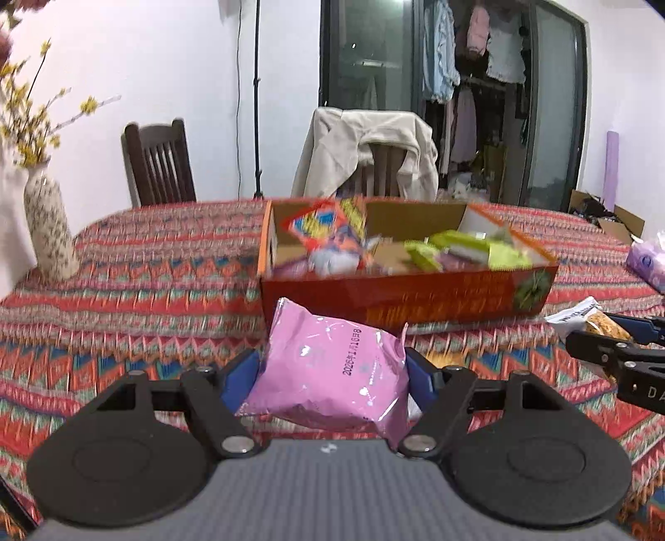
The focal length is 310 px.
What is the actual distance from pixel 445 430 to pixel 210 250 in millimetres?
449

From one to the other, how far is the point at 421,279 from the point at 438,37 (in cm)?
272.3

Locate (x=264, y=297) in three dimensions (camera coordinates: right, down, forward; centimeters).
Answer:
(-5.3, 1.7, 25.0)

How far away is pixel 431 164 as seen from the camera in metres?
1.18

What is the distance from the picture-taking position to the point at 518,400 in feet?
0.24

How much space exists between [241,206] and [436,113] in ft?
9.69

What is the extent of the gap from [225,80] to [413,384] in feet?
5.80

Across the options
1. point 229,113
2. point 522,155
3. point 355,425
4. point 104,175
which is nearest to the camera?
point 355,425

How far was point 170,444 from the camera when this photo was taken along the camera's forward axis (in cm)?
5.3

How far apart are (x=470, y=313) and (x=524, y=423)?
0.26 meters

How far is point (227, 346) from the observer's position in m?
0.27

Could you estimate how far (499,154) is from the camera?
3365mm

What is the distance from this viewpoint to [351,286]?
9.97 inches

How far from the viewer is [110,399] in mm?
70

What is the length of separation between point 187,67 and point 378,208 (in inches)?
44.76

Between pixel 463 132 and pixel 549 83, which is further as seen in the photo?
pixel 463 132

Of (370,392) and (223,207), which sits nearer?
(370,392)

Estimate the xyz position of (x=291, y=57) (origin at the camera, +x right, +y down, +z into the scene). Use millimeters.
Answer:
(-232, -1314, 1512)

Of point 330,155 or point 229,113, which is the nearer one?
point 330,155

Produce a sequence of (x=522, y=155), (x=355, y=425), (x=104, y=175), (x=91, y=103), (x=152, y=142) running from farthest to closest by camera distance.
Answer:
1. (x=522, y=155)
2. (x=152, y=142)
3. (x=104, y=175)
4. (x=91, y=103)
5. (x=355, y=425)

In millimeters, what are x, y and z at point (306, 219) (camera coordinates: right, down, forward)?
(-26, -64, 340)

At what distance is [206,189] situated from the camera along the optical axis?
135.9 cm

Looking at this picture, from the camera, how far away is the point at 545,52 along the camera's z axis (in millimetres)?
1541
